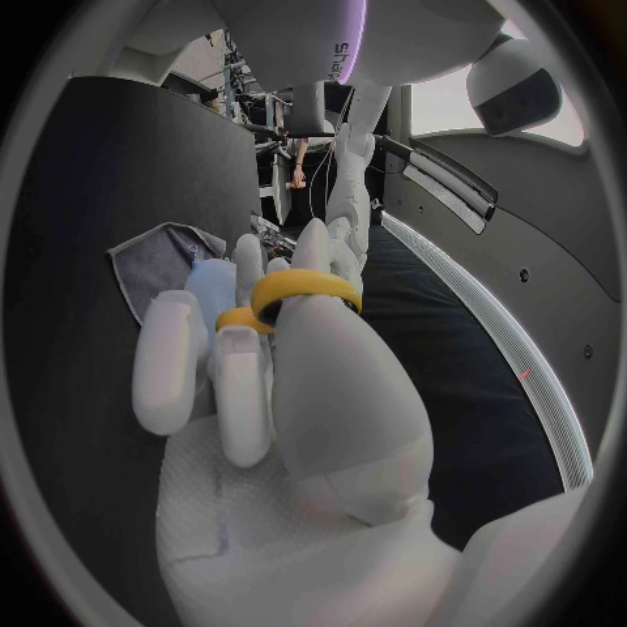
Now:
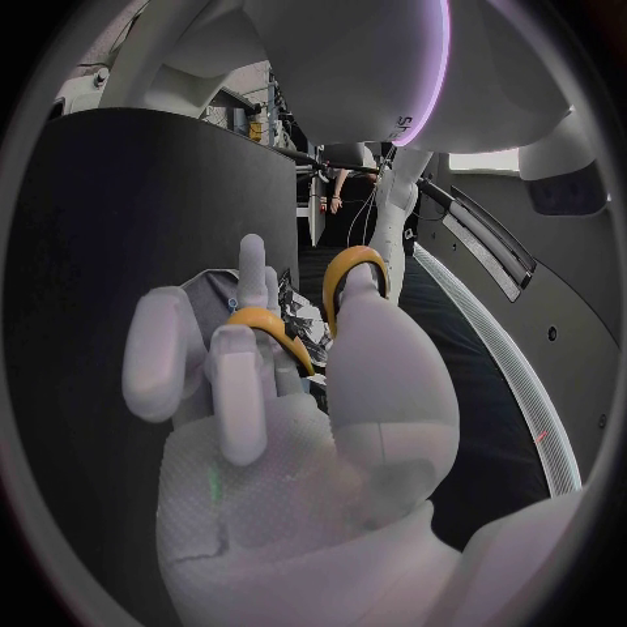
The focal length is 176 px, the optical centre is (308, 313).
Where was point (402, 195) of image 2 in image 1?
[360, 144]
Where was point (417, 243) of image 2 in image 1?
[384, 212]
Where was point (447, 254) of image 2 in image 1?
[414, 217]
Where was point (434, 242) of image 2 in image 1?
[401, 208]
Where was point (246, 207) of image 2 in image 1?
[204, 170]
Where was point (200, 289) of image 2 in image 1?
[160, 243]
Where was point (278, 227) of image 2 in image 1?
[240, 195]
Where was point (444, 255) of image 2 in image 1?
[412, 219]
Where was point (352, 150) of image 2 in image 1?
[311, 123]
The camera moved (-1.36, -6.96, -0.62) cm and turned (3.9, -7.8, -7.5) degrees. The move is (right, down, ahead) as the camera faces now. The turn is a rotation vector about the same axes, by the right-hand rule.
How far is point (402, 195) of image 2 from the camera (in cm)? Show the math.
In image 1: (360, 144)
Lens distortion: too large to triangulate
Depth by eye ≈ 39.9 cm
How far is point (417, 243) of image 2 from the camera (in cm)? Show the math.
In image 1: (384, 212)
Lens distortion: too large to triangulate
Depth by eye ≈ 252.4 cm
